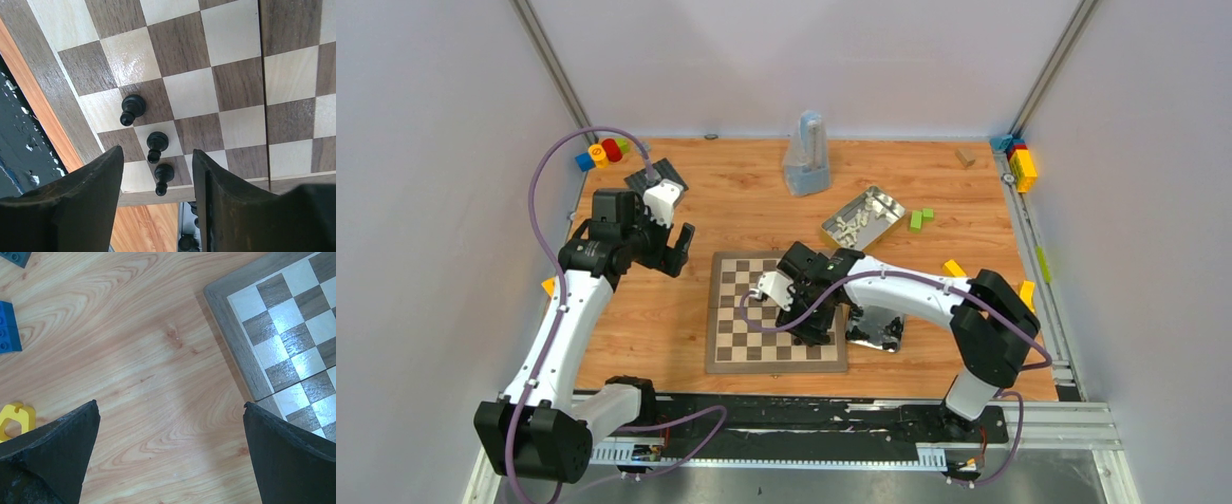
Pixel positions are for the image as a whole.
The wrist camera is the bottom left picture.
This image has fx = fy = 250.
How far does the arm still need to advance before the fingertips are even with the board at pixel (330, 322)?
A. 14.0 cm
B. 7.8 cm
A.
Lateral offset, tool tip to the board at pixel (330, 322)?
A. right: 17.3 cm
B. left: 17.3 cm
A.
